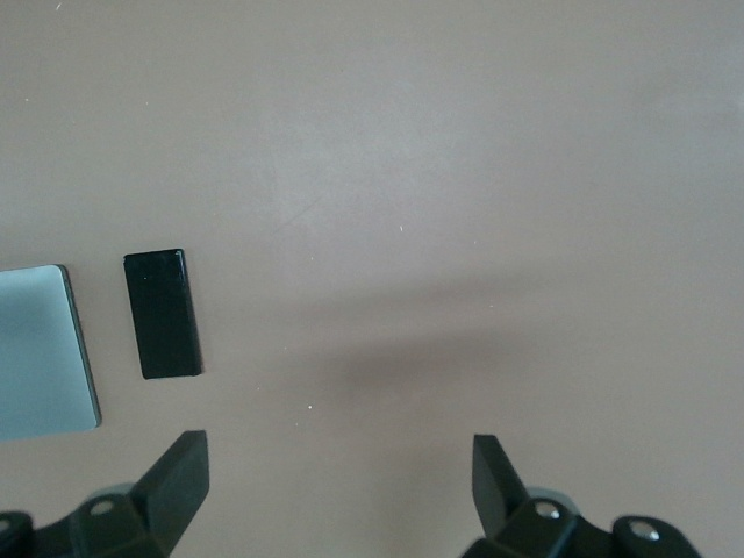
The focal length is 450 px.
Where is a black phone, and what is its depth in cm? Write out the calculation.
Pixel: (156, 273)
Edges: (152, 251), (173, 375)
Span in the image = √((173 - 152)² + (375 - 251)²) = 126 px
Actual span ≈ 15.6 cm
Depth = focal length × actual span / span in the image = 450 × 15.6 / 126 = 55.7 cm
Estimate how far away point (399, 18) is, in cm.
50.6
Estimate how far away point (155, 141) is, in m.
0.526
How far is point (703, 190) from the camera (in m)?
0.528
